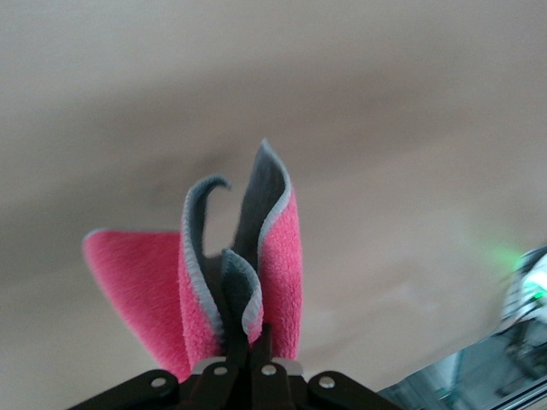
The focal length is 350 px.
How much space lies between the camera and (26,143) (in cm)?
37.2

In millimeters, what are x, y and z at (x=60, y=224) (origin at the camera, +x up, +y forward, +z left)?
(-24, 421, 258)

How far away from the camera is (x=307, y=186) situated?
52.5 centimetres

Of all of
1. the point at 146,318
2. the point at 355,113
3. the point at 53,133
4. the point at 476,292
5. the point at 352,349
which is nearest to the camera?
the point at 146,318

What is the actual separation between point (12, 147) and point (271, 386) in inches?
15.67

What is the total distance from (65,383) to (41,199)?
12.17 inches

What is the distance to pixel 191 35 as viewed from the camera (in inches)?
15.10

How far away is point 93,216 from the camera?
1.415 feet

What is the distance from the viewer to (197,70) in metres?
0.402

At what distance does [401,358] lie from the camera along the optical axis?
0.843m

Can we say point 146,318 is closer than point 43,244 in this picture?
Yes

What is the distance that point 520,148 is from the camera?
653 millimetres

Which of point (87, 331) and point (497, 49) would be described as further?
point (497, 49)

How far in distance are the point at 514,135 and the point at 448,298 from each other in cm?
38.3

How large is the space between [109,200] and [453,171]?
21.84 inches

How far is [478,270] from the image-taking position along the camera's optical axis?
0.790 metres

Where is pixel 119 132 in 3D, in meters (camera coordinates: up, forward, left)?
(0.083, 0.400, 0.175)

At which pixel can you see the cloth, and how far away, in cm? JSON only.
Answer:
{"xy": [281, 261], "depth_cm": 19.2}
